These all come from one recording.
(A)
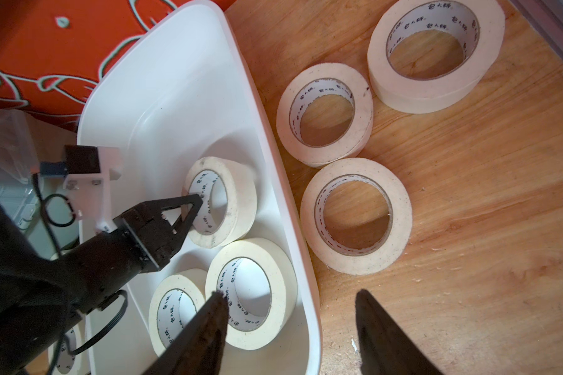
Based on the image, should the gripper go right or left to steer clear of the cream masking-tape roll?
left
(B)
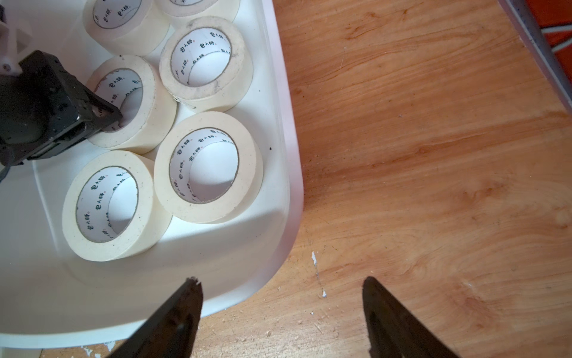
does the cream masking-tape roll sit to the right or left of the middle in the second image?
left
